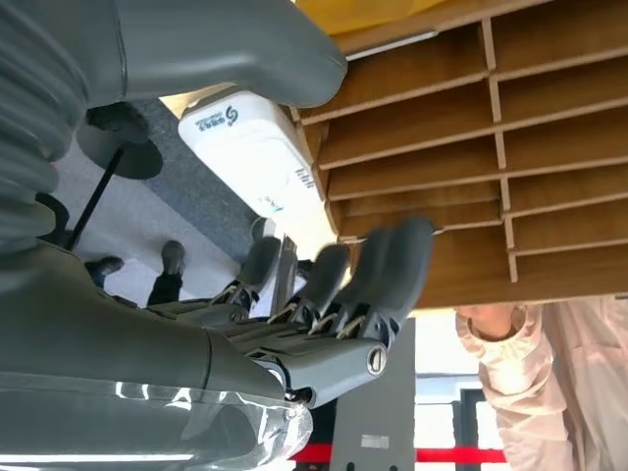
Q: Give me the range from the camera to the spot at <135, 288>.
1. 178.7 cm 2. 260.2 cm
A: 2
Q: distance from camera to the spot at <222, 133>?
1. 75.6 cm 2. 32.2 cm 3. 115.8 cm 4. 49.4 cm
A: 2
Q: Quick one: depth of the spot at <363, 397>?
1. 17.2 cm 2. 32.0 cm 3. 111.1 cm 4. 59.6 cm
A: 3
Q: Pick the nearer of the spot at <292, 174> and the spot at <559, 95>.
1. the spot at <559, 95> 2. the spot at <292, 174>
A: 1
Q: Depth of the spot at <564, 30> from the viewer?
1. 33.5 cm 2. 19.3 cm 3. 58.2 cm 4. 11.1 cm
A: 2
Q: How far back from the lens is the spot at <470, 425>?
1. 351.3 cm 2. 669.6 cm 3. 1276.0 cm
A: 1
